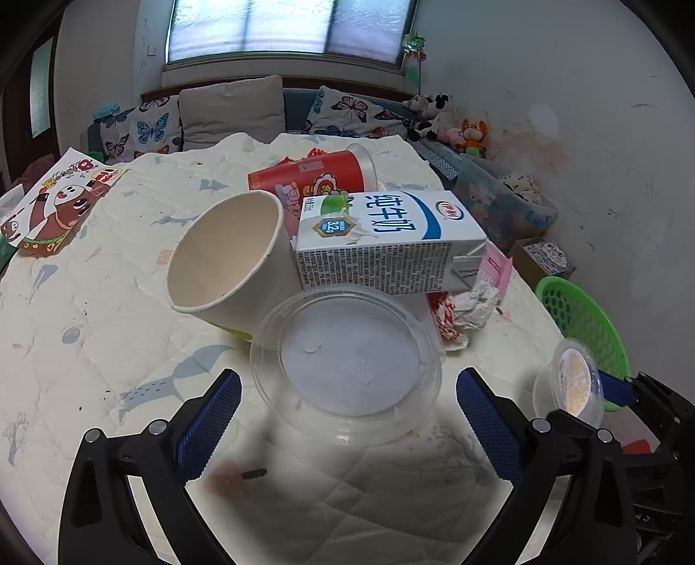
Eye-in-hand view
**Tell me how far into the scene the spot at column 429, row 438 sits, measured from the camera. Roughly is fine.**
15 cm.

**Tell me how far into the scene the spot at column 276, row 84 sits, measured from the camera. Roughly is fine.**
108 cm.

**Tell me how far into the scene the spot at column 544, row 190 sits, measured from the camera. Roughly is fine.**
87 cm.

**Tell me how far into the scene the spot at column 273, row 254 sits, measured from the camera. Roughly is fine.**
11 cm.

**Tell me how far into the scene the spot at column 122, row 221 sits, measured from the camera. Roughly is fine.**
25 cm.

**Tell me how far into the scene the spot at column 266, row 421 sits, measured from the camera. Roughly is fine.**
14 cm.

